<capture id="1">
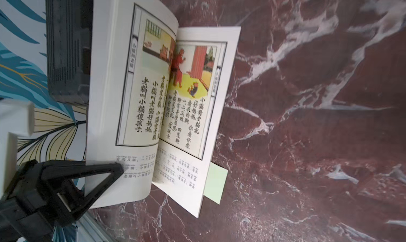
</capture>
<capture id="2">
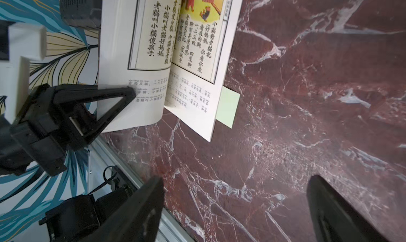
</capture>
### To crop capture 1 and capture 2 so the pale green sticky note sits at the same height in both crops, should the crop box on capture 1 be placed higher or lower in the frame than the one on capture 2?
Lower.

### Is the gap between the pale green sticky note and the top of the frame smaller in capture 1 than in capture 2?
No.

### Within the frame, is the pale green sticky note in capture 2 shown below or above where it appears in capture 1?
Above.

